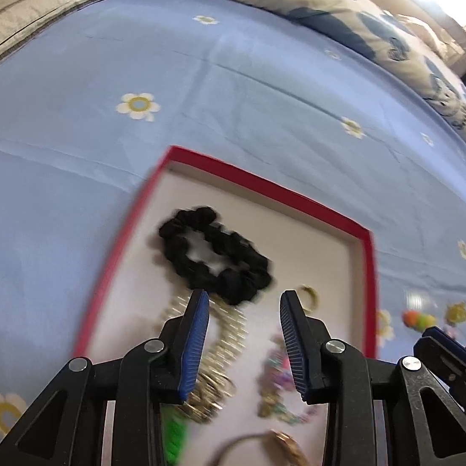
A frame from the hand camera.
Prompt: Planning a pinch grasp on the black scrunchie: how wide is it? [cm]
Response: 5.2 centimeters

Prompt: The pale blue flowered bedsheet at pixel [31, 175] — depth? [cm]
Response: 16.5 centimeters

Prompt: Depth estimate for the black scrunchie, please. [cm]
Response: 17.1 centimeters

